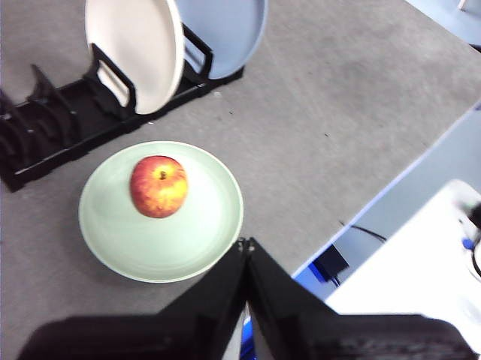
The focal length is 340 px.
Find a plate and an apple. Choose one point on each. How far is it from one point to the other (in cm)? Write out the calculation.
Plate: at (174, 247), depth ≈ 42.8 cm
Apple: at (159, 187), depth ≈ 40.9 cm
Gap across the image ≈ 7.8 cm
Depth gap = 42.8 - 40.9 = 1.9 cm
Straight-line distance = sqrt(gap across the image^2 + depth gap^2) = sqrt(7.8^2 + 1.9^2) = 8.0 cm
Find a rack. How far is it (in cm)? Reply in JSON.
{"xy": [49, 130], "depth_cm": 47.2}
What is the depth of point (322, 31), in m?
0.724
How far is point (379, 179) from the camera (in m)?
0.547
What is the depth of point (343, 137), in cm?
58.1
